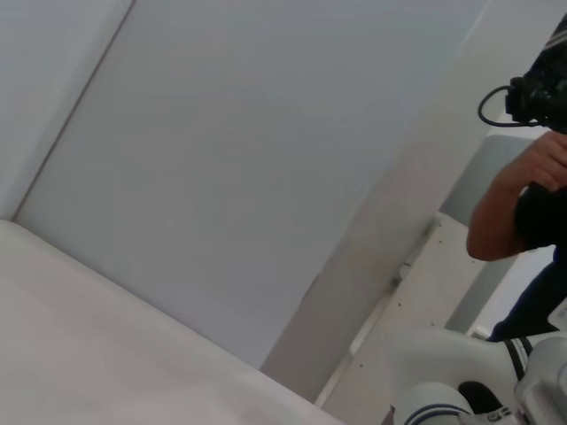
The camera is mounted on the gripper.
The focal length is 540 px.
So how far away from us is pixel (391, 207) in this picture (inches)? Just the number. 50.2
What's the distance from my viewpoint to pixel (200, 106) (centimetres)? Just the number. 68.1
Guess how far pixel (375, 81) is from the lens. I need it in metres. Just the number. 0.655
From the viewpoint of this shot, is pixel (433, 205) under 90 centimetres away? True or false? false
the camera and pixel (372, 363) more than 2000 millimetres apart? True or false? false
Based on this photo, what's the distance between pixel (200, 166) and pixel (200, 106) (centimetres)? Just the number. 7.6
